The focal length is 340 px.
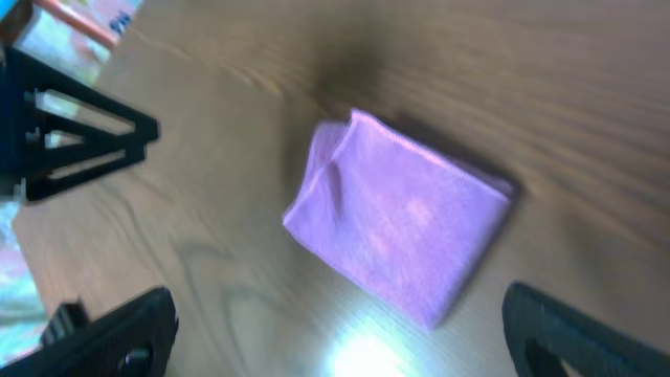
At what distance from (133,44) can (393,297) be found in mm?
677

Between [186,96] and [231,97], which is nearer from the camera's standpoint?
[231,97]

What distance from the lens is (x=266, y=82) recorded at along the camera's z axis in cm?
41.8

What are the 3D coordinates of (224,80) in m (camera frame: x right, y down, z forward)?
(-0.146, -0.146, 0.462)

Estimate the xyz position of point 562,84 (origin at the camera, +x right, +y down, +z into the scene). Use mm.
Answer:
(173, -77, 252)

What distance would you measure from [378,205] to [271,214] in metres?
0.14

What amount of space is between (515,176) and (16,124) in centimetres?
30.3

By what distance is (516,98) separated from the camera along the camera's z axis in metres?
0.27

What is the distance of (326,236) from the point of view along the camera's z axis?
27.1cm

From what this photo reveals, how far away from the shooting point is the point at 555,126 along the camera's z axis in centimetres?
24.6

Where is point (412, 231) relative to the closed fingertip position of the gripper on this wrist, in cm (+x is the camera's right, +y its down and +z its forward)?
(5.7, -0.3, 14.3)

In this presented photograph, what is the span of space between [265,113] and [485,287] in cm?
29.4

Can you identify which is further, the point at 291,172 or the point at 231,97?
the point at 231,97

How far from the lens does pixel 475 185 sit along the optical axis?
221 millimetres

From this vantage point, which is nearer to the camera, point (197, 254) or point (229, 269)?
point (229, 269)

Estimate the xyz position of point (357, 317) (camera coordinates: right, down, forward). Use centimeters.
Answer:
(2.1, 10.7, 27.7)

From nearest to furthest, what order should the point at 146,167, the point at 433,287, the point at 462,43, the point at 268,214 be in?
the point at 433,287 → the point at 462,43 → the point at 268,214 → the point at 146,167

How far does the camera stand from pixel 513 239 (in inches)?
9.40

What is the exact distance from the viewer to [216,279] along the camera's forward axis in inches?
14.36

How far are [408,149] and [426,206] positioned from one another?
43 mm

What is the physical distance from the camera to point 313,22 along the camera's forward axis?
0.41 m

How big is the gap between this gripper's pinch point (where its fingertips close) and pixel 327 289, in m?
0.21

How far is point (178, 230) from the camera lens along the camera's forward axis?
418mm

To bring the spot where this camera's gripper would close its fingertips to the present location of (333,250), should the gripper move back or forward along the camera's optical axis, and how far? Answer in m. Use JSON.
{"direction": "forward", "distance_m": 0.172}

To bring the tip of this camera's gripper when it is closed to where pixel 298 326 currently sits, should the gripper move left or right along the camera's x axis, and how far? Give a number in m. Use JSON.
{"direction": "left", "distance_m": 0.029}

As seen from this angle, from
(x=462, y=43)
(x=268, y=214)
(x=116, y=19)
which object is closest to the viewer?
(x=462, y=43)

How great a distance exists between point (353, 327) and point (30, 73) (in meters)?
0.26
